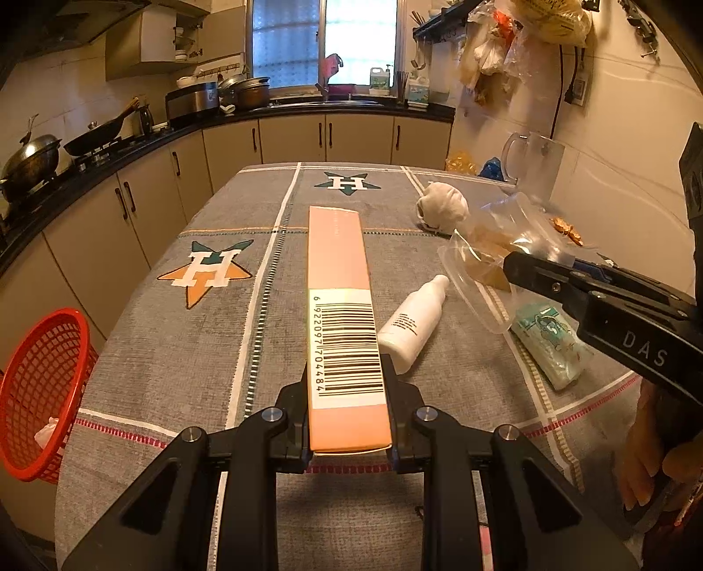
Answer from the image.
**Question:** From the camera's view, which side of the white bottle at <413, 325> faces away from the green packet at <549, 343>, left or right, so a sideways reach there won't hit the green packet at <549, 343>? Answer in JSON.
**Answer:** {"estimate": "left"}

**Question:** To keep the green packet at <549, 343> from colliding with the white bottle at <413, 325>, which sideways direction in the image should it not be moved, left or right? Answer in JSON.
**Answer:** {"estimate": "left"}

